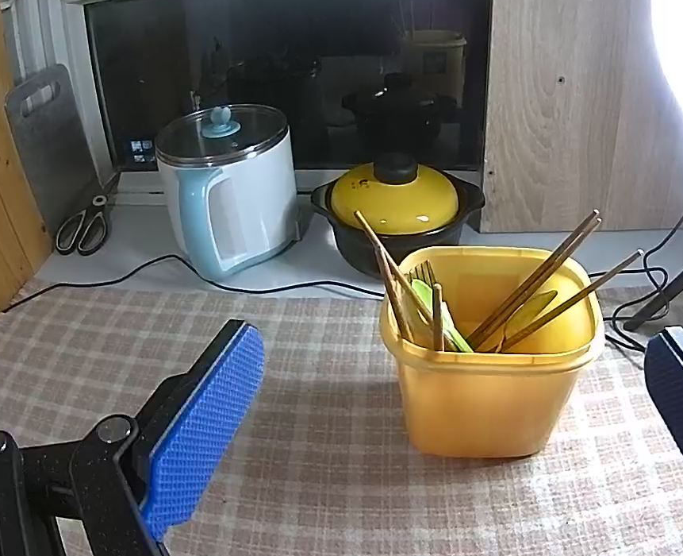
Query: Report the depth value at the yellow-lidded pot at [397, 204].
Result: 50.7 cm
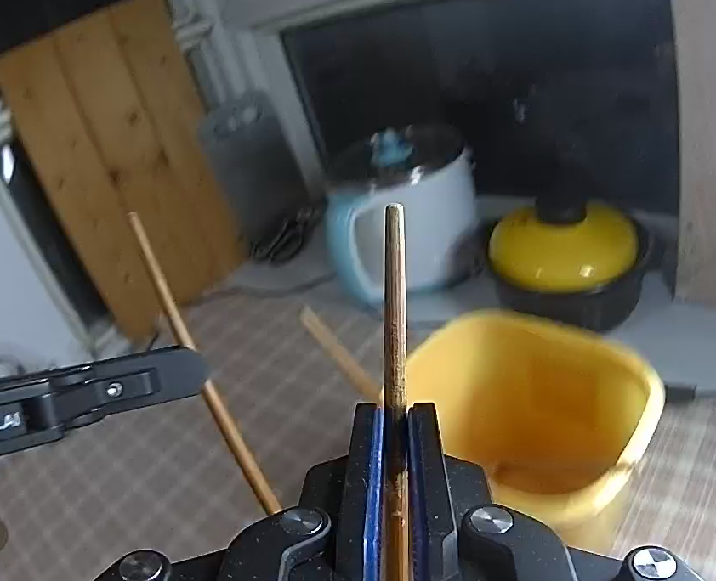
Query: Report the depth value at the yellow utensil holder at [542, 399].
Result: 32.5 cm
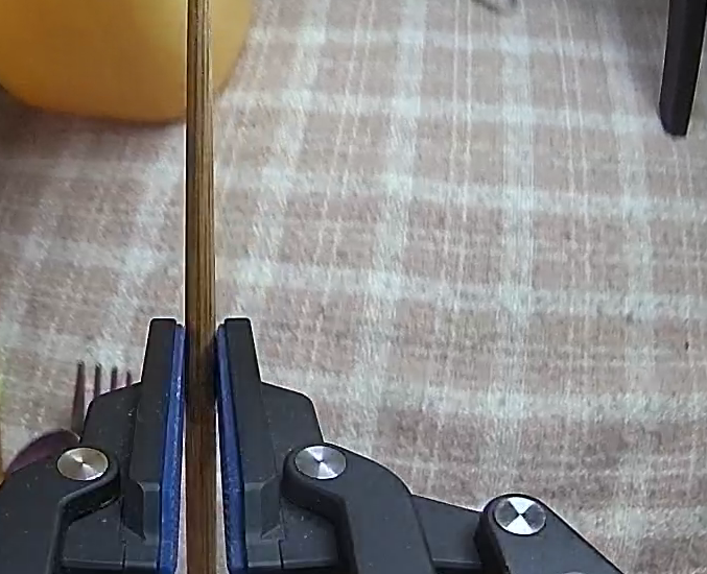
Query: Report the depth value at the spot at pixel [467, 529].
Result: 8.1 cm
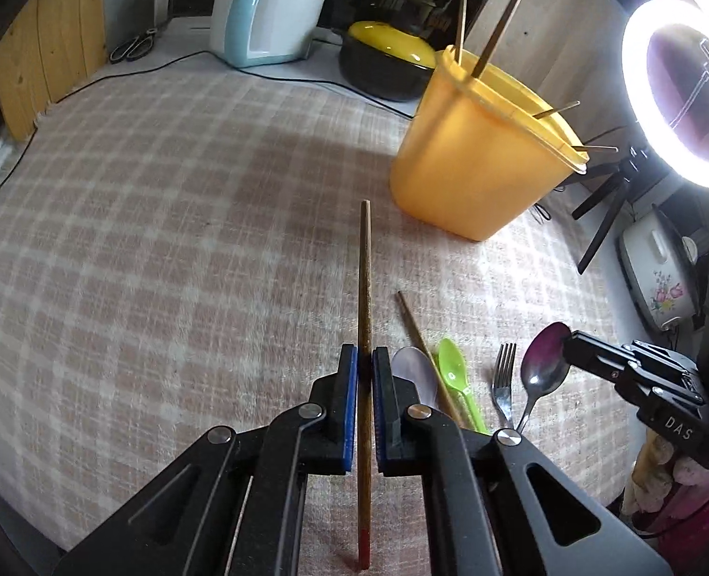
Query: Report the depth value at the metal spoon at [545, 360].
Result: 15.1 cm
